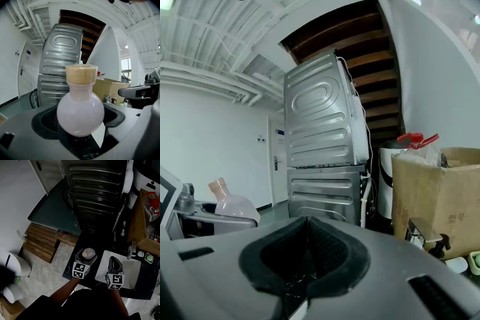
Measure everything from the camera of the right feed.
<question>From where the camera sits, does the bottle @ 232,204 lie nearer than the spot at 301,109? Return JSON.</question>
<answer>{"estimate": true}</answer>
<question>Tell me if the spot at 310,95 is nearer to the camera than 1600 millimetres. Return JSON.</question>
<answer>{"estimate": true}</answer>
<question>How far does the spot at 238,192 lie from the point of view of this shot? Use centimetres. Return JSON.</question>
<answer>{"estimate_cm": 150.8}</answer>
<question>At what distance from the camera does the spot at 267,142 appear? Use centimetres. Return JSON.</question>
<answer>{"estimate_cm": 219.3}</answer>
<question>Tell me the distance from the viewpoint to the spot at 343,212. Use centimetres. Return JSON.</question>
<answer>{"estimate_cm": 55.2}</answer>
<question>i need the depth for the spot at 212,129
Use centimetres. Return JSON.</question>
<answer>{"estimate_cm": 119.7}</answer>
